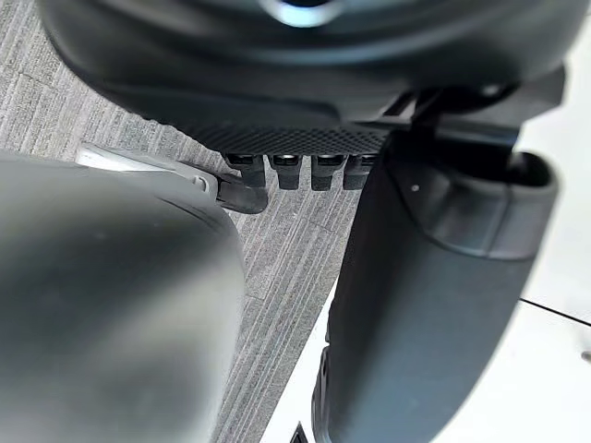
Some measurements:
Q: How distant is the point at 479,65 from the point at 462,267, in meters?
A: 0.031 m.
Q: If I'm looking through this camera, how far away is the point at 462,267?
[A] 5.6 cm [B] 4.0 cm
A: [B] 4.0 cm
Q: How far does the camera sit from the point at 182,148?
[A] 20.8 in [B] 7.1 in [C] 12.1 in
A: [A] 20.8 in
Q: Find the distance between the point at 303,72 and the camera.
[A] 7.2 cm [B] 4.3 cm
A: [B] 4.3 cm
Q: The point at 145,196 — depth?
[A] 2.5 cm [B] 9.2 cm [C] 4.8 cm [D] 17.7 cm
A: [B] 9.2 cm
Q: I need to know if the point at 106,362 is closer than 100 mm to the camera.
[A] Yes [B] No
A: [A] Yes
